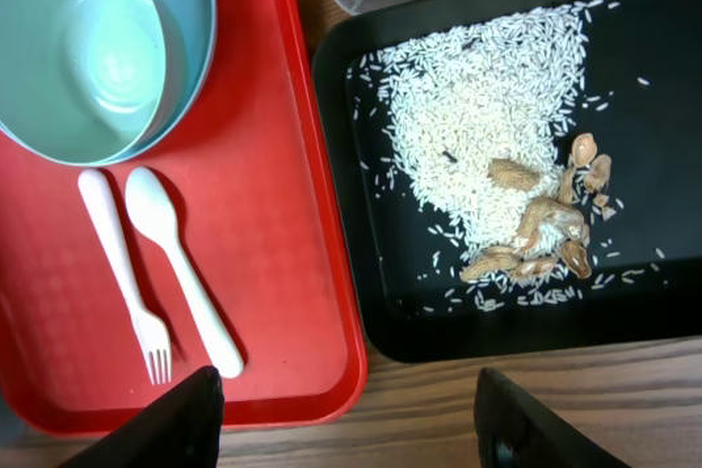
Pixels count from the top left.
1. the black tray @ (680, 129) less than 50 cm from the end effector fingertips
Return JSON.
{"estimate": true}
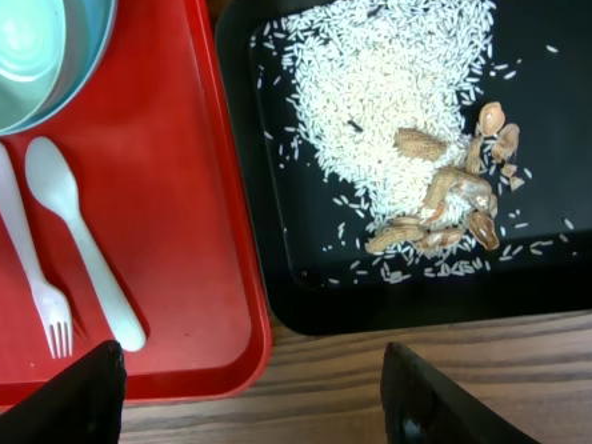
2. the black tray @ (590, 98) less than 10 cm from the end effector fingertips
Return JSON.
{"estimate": false}
